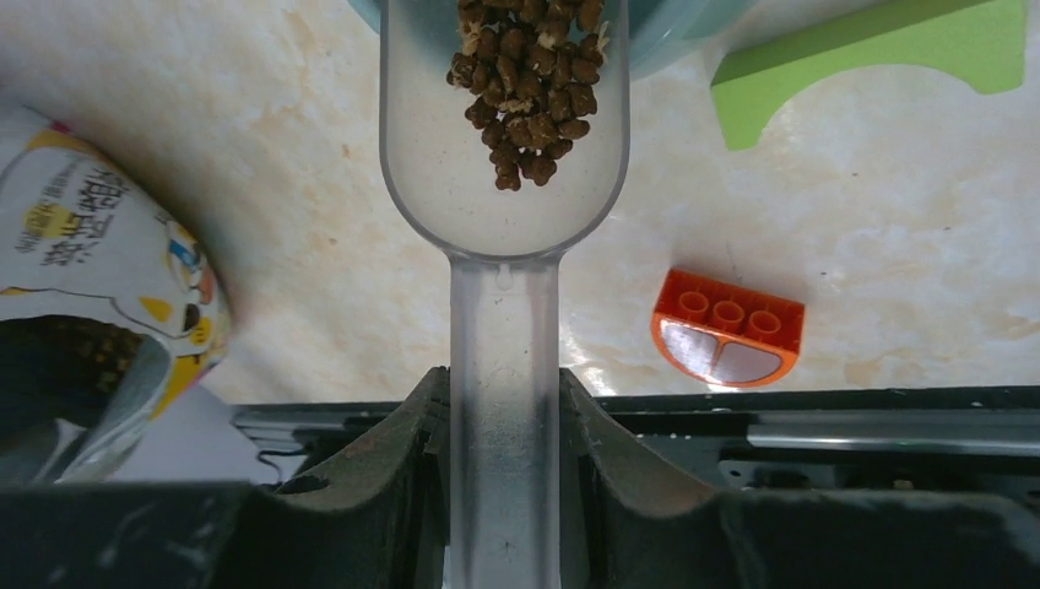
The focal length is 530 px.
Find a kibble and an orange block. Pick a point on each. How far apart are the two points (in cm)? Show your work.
Kibble: pixel (529, 73), depth ≈ 11.5 cm
Orange block: pixel (727, 328), depth ≈ 23.9 cm
Difference across the image ≈ 11.1 cm
Depth difference = 23.9 − 11.5 = 12.4 cm
Distance = √(difference across the image² + depth difference²) = √(11.1² + 12.4²) = 16.6 cm
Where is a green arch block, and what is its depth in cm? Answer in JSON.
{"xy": [958, 37], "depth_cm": 13.5}
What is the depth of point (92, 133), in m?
0.414
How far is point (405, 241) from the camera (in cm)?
33.7
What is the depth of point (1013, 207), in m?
0.179
